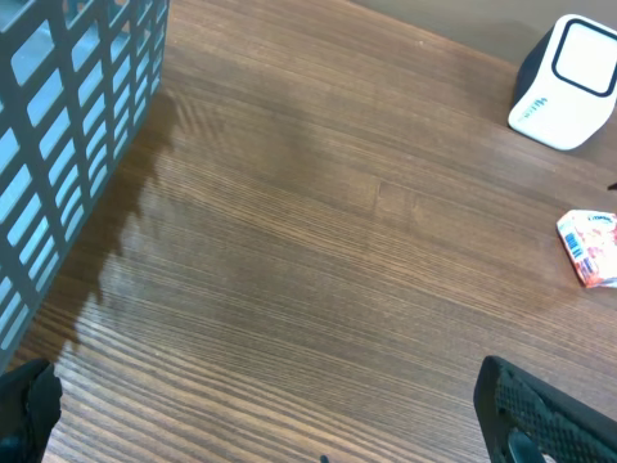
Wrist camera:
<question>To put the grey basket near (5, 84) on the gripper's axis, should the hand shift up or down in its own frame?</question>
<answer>Up</answer>
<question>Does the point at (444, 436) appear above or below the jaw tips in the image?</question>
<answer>Below</answer>
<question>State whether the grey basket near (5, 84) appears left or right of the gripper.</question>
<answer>Left</answer>
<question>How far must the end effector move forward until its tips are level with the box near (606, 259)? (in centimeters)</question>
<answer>Roughly 26.3 centimeters</answer>
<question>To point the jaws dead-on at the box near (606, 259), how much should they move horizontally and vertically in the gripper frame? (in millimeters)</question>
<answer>Right by 314 millimeters, then down by 119 millimeters</answer>
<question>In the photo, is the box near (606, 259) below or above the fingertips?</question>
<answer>Above</answer>
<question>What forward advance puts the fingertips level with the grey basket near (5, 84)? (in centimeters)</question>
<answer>Roughly 7.8 centimeters</answer>
